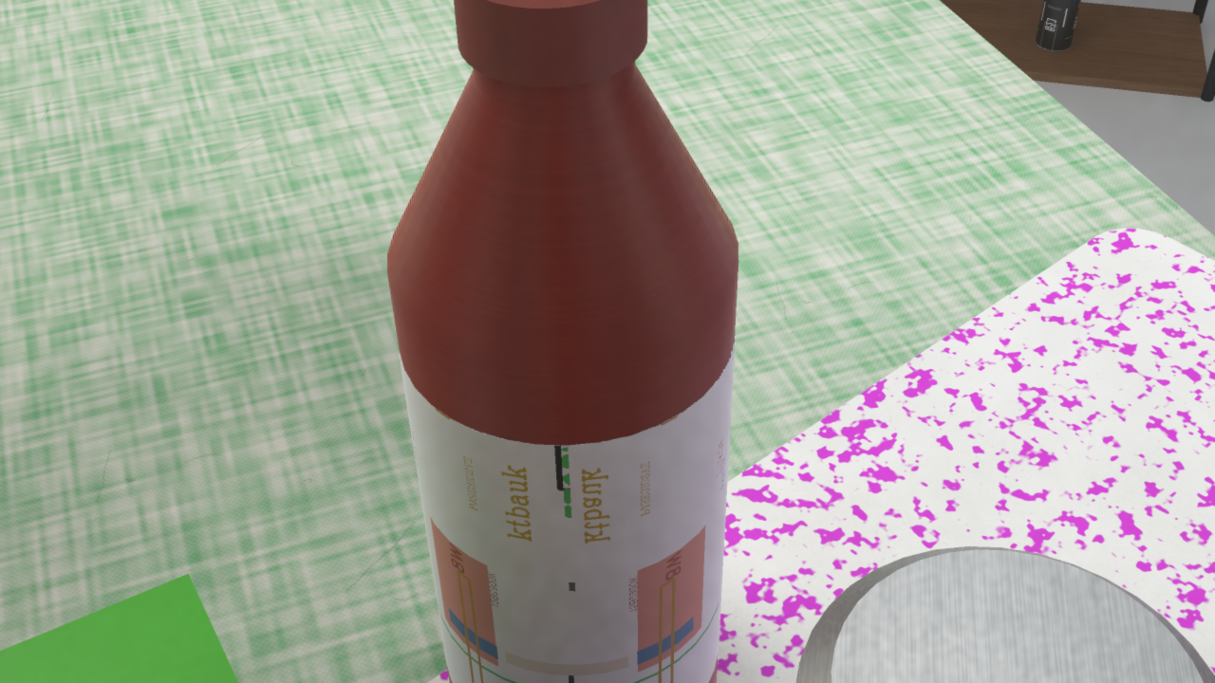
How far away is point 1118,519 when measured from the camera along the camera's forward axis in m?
0.370

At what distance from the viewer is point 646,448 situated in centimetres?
24.7

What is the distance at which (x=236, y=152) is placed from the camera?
1.662ft

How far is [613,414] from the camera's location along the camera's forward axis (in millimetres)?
239

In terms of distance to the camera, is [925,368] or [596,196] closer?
[596,196]

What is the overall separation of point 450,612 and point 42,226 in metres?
0.257

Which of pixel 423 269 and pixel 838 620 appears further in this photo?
pixel 423 269

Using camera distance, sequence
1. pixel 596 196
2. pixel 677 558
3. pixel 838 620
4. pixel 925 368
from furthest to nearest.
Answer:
1. pixel 925 368
2. pixel 677 558
3. pixel 596 196
4. pixel 838 620

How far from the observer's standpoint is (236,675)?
33.8 cm

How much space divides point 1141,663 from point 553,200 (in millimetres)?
107

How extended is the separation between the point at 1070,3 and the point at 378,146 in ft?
5.971

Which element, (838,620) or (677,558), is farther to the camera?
(677,558)

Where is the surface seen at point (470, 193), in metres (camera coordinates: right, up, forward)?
(-0.022, 0.023, 0.228)

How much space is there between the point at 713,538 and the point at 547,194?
91mm

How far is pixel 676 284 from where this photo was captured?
0.767 ft

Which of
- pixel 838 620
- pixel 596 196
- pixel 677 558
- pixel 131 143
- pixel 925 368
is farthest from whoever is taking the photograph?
pixel 131 143

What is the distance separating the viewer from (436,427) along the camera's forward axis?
253 mm

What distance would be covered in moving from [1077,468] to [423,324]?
0.712 feet

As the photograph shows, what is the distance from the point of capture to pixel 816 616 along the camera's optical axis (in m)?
0.348

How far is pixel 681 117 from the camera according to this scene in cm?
51.9

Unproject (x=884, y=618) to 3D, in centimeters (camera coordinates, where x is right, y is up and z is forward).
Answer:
(3.5, -3.5, 18.1)

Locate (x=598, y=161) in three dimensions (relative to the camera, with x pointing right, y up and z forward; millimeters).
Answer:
(-1, 28, 223)
